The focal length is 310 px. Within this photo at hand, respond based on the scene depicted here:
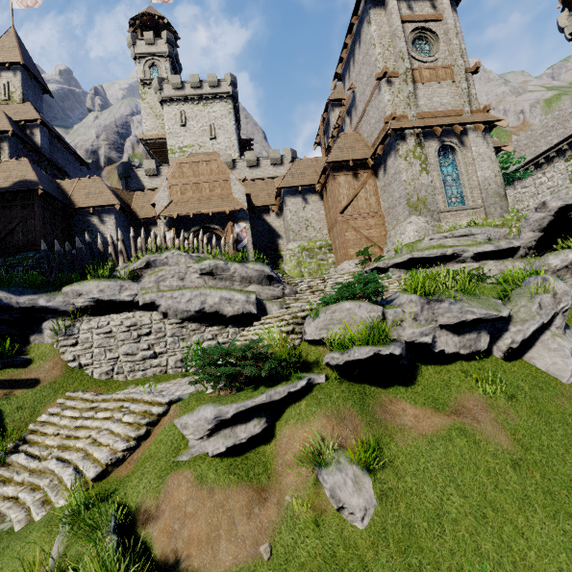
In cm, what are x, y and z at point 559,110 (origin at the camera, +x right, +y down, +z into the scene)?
(2121, -1365, 2367)

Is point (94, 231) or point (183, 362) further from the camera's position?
point (94, 231)

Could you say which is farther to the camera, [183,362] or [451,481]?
[183,362]

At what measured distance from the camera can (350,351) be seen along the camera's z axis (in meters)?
7.10

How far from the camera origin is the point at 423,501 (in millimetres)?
5627

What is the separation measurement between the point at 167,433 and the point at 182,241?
11576 mm

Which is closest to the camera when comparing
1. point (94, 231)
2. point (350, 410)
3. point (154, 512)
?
point (154, 512)

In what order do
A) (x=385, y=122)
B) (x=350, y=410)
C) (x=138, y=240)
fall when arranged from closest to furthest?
1. (x=350, y=410)
2. (x=138, y=240)
3. (x=385, y=122)

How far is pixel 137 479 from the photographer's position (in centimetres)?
620

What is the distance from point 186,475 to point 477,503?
551cm

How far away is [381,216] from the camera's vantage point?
20116 millimetres

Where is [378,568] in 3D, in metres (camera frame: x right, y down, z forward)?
(1.47, 4.49, 4.83)

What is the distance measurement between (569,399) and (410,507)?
4.99 metres

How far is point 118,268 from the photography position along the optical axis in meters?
14.7

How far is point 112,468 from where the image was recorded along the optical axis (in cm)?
684

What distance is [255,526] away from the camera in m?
5.55

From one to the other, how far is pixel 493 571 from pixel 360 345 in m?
4.15

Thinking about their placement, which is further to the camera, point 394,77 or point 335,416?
point 394,77

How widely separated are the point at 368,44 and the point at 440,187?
34.2 feet

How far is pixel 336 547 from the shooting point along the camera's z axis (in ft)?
17.0

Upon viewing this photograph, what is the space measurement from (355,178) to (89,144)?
86.5 meters

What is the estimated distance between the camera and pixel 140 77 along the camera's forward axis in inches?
1867

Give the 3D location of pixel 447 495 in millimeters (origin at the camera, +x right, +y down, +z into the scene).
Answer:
(3024, 3917, 5675)
